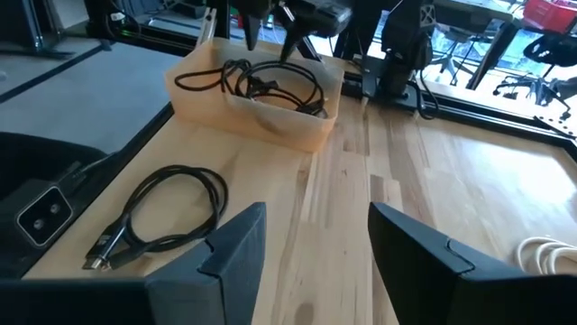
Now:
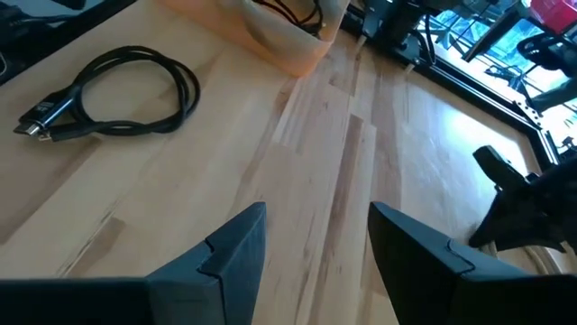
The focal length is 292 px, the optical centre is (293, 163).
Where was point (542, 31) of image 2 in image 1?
[545, 34]
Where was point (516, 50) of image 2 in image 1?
[525, 56]
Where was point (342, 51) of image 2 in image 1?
[349, 116]
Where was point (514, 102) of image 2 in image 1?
[535, 117]
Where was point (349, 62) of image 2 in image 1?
[357, 124]
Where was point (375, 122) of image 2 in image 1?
[396, 176]
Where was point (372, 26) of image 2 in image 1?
[371, 86]
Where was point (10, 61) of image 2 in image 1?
[74, 206]
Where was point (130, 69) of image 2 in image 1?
[166, 186]
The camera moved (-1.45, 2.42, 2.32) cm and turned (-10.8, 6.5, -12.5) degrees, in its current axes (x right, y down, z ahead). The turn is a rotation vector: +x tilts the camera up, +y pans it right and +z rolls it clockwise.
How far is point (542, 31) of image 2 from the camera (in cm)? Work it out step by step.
In image 1: (545, 34)
Lens distortion: small
Corrected for the turn = (545, 34) rotated by (10.8, -6.5, 12.5) degrees = (537, 35)
Shift in x = 537 − 542 = -5 px, too small to triangulate
Depth ≈ 181.1 cm
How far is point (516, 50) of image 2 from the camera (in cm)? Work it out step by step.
In image 1: (525, 56)
Lens distortion: small
Corrected for the turn = (525, 56) rotated by (10.8, -6.5, 12.5) degrees = (512, 52)
Shift in x = 512 − 516 = -4 px, too small to triangulate
Depth ≈ 272.8 cm
